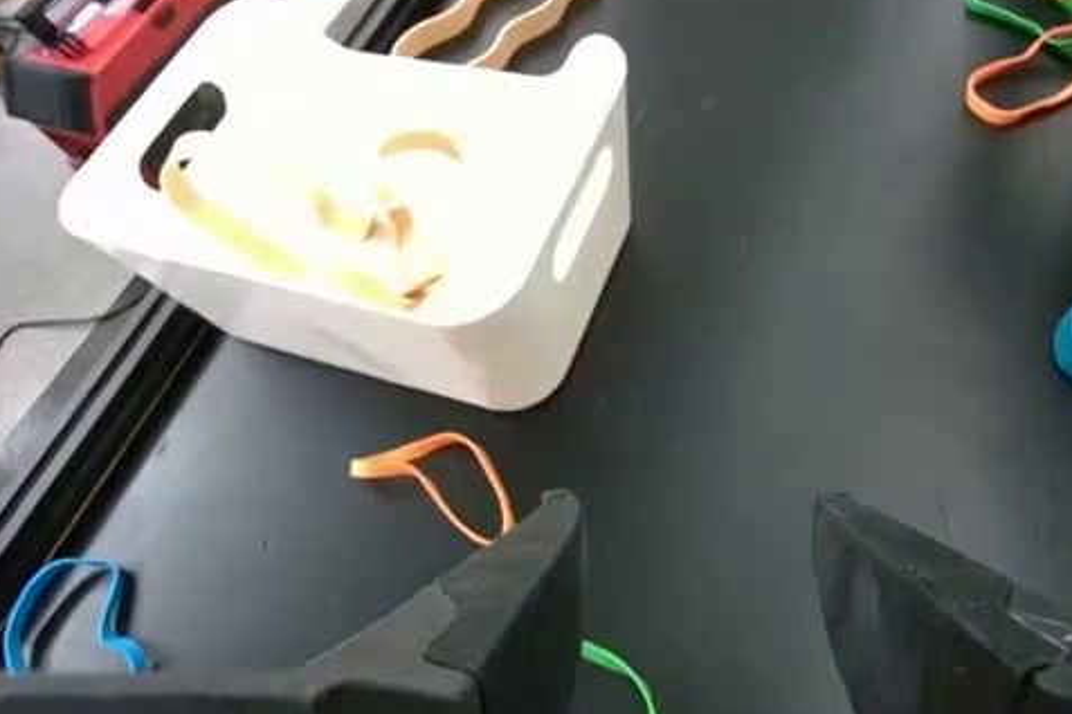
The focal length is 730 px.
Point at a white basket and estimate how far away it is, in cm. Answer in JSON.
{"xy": [491, 342], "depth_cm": 24.3}
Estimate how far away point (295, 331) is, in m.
0.291
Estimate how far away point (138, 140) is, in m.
0.298
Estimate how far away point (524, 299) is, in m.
0.238
